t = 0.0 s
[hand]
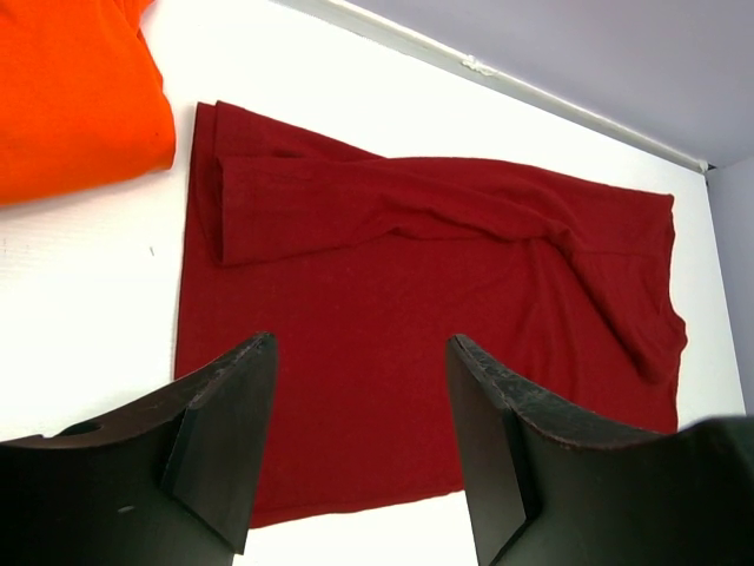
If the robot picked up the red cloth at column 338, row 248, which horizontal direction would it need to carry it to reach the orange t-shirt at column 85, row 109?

left

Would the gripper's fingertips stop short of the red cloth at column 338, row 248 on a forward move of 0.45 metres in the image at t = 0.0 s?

no

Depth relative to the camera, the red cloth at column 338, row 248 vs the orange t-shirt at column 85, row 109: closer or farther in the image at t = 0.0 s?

farther

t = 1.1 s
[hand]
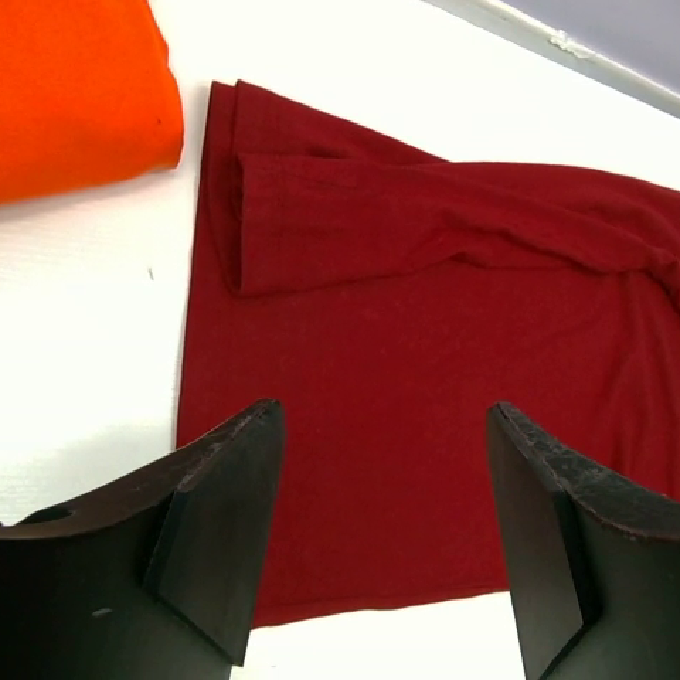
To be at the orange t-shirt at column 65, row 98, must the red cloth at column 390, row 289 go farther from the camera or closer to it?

closer

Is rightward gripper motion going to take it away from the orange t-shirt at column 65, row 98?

yes

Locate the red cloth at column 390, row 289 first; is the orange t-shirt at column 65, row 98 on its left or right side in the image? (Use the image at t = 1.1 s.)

left

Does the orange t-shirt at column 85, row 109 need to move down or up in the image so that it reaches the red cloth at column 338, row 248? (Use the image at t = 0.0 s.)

down

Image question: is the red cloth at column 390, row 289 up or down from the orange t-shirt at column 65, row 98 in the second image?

down

